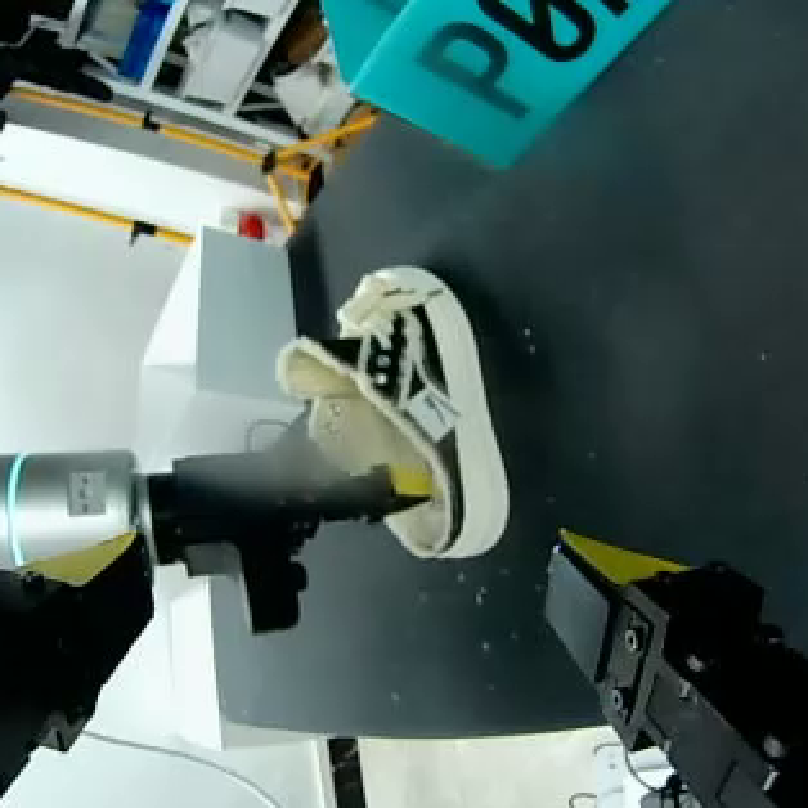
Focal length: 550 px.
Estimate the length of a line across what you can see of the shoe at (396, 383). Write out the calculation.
Real size ≈ 19.6 cm
Edge pixels: (337, 315), (506, 509)
Size in pixels = sqrt((506 - 337)^2 + (509 - 315)^2) = 257 px
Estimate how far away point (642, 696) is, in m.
0.068
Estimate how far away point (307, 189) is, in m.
2.510
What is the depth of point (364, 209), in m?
0.637
